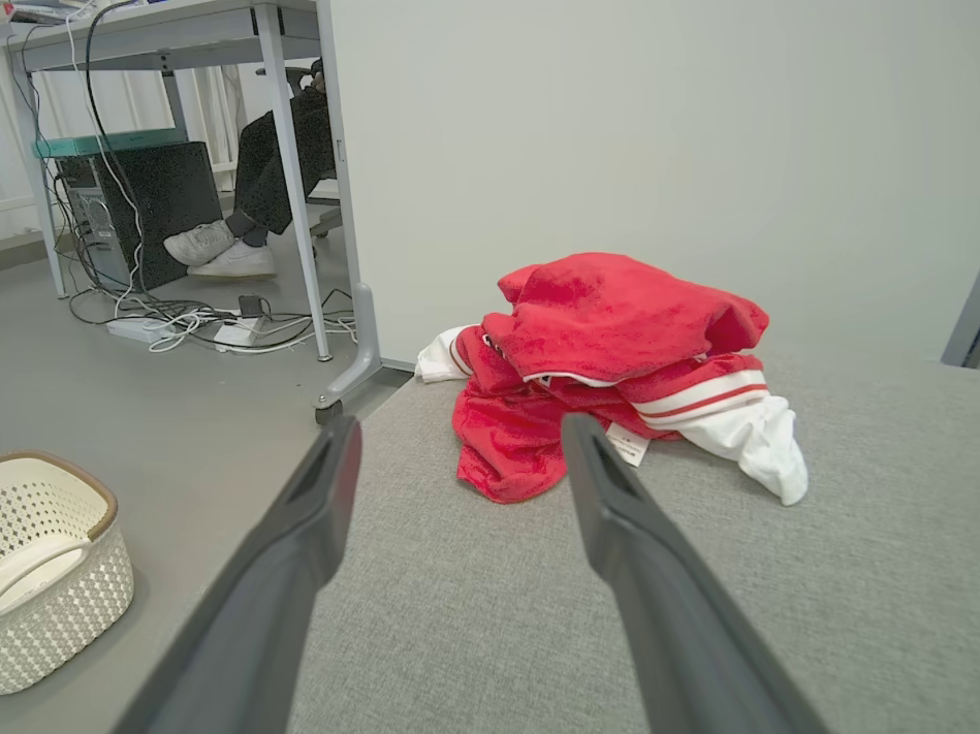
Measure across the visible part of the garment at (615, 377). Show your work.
True size ≈ 24.1 cm
Opposite edges: (420, 376), (764, 379)
Size in pixels = √((764 - 420)² + (379 - 376)²) = 344 px
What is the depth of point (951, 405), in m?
0.36
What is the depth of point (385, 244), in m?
0.97
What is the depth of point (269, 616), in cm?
6.7
